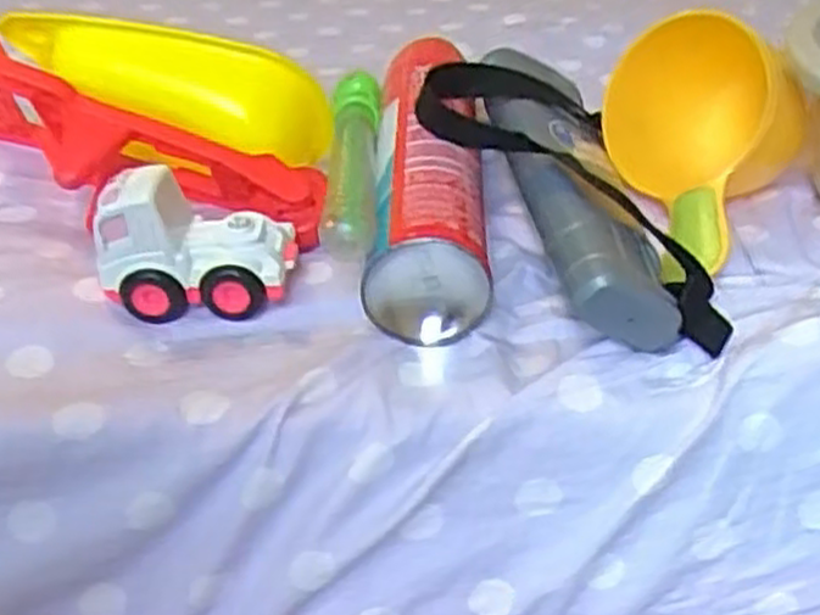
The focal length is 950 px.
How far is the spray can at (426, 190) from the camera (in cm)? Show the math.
Edges: (428, 37), (426, 347)
Actual span ≈ 18.5 cm
Apparent span = sqrt((428 - 426)^2 + (347 - 37)^2) = 310 px
Distance from the camera = focal length * actual span / apparent span = 950 * 18.5 / 310 = 56.7 cm
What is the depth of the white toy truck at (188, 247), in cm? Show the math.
Edges: (93, 243), (297, 243)
Actual span ≈ 10.7 cm
Apparent span = 297 - 93 = 204 px
Distance from the camera = focal length * actual span / apparent span = 950 * 10.7 / 204 = 49.8 cm
